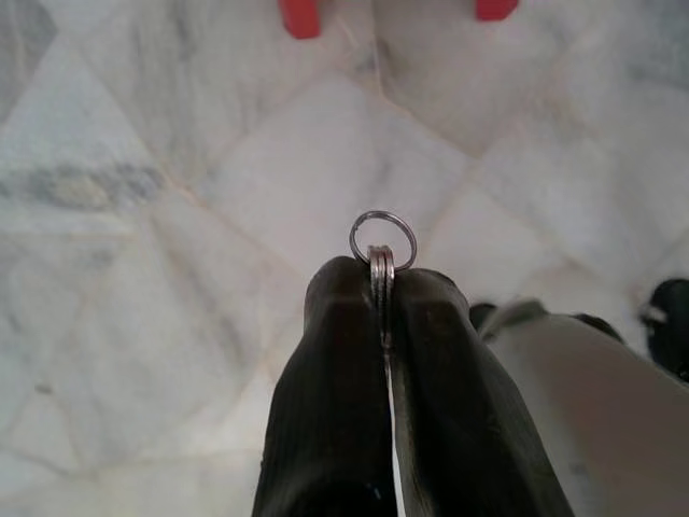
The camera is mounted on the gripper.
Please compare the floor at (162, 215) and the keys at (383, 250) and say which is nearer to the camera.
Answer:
keys
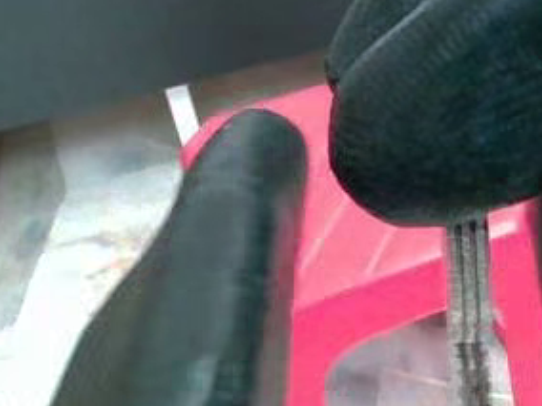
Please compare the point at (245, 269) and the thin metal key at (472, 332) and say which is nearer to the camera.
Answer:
point at (245, 269)
